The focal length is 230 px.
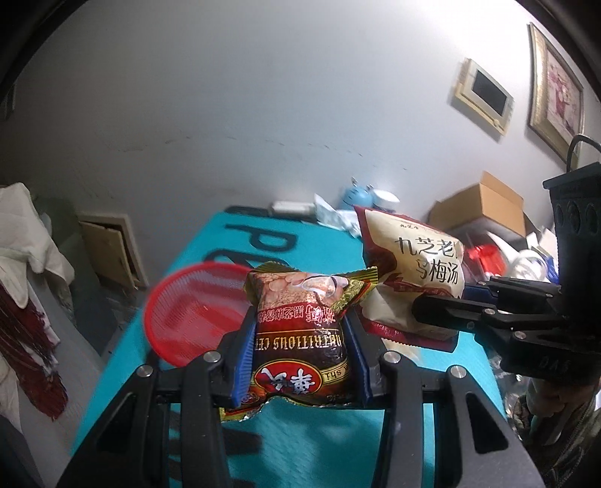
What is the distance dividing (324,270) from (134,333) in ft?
1.151

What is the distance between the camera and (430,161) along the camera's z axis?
55.1 centimetres

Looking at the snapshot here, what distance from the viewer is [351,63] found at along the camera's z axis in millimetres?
419

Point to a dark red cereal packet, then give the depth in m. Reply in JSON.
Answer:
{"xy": [301, 323], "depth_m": 0.095}

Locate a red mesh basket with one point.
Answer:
(195,308)

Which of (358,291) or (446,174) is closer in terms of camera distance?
(358,291)

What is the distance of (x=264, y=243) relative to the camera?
490 millimetres

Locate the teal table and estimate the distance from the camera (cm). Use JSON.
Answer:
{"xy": [301, 443], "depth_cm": 19.0}

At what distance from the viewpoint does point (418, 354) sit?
0.299 m

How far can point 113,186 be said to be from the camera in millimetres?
622

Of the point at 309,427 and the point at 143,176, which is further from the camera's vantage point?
the point at 143,176

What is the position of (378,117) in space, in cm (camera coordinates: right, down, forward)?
(20.6, -35.6, 50.0)

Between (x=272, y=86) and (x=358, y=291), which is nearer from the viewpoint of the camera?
(x=358, y=291)

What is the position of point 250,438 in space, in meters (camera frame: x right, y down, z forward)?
(-0.053, 0.200, 0.187)

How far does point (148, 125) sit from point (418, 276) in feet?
2.543

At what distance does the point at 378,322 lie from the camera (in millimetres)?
130

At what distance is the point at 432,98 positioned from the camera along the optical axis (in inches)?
17.47

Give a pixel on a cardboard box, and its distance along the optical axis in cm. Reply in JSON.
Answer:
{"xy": [485, 207], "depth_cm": 40.5}

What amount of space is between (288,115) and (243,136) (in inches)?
5.12

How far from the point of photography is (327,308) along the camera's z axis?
10.1cm

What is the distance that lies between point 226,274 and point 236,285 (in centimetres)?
2.3
